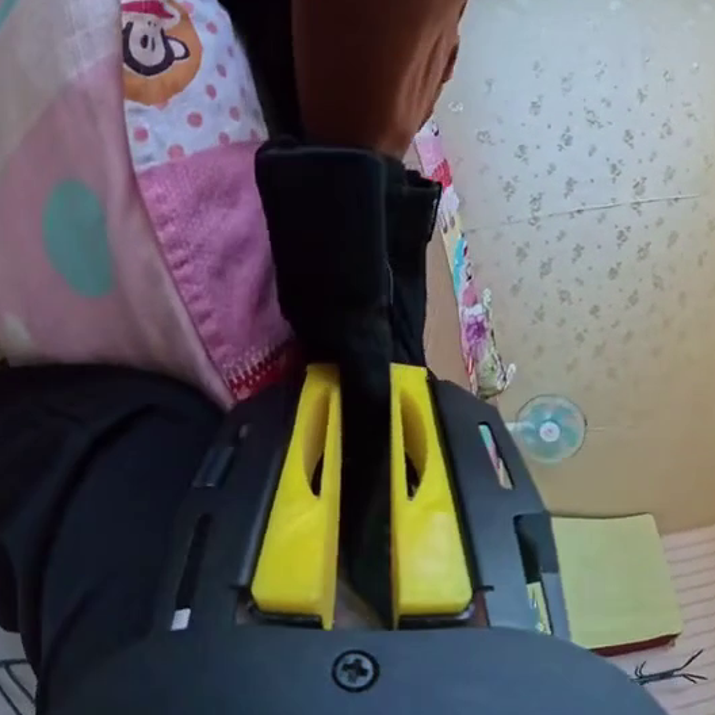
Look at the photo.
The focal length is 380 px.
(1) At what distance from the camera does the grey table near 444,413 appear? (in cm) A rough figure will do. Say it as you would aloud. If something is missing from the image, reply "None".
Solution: None
